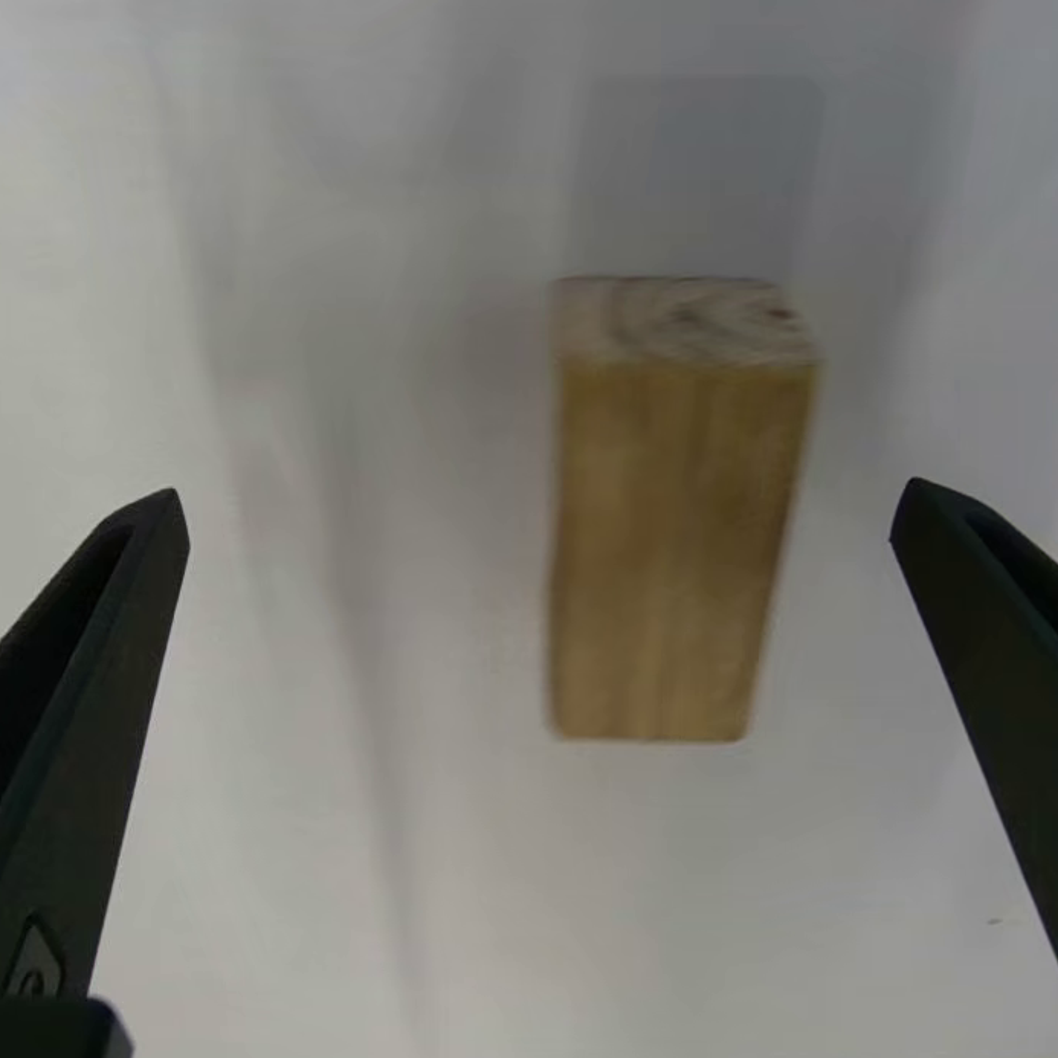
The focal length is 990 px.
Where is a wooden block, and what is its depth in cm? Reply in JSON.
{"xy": [686, 356], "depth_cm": 10.8}
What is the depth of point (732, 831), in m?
0.199
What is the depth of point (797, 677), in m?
0.174
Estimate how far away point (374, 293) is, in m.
0.136
